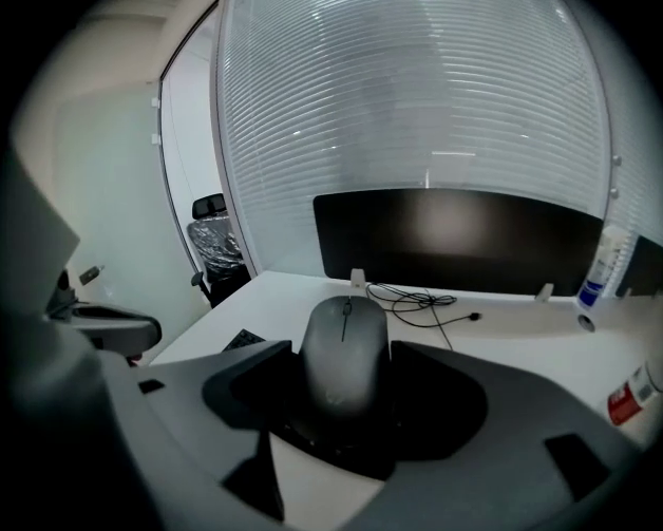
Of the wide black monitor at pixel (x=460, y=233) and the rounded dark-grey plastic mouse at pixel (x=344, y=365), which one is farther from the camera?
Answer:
The wide black monitor, I'd say.
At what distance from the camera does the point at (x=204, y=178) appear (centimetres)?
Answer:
115.6 cm.
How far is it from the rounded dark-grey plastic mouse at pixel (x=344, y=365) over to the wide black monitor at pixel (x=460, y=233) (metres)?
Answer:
About 0.345 m, straight-line.
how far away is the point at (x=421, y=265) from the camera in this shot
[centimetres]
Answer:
The camera is 34.2 cm from the point at (x=421, y=265).
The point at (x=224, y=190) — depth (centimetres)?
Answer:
Somewhere near 53.4 cm.
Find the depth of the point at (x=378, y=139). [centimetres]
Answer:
The camera is 29.7 cm from the point at (x=378, y=139).
